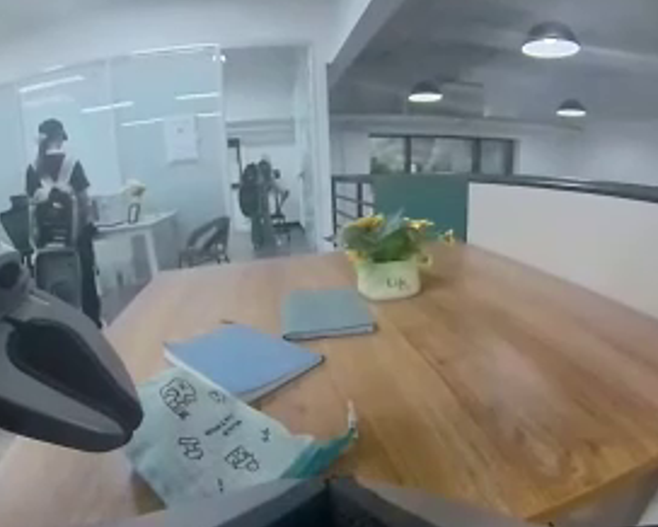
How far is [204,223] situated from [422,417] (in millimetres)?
3360

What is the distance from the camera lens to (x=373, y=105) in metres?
4.571

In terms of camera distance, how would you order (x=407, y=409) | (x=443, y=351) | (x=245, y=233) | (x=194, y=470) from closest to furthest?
(x=194, y=470)
(x=407, y=409)
(x=443, y=351)
(x=245, y=233)

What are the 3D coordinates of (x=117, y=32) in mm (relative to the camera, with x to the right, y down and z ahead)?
(-1900, -2129, 2802)

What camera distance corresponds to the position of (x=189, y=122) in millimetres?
3179

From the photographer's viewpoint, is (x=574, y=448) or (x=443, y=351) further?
(x=443, y=351)

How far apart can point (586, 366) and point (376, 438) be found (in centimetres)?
31.1

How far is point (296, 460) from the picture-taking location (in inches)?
11.37

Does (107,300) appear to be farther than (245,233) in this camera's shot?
No

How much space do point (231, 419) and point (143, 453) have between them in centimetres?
8.6

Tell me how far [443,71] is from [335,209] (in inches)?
101.31

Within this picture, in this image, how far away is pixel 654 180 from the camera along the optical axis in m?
4.026

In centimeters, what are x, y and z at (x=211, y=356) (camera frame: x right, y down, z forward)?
(-17.1, 13.4, 50.5)

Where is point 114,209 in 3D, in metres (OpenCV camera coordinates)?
(-1.615, -0.434, 2.546)

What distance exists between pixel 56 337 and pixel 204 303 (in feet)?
1.859

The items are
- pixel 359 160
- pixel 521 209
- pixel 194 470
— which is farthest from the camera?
pixel 359 160

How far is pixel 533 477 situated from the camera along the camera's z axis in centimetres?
26.2

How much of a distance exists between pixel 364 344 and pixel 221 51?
3.448 m

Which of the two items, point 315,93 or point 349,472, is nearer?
point 349,472

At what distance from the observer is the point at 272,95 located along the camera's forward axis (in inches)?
150.31

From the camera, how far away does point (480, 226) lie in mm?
1117

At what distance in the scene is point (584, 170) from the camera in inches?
197.43

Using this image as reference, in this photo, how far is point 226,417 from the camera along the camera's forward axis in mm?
322
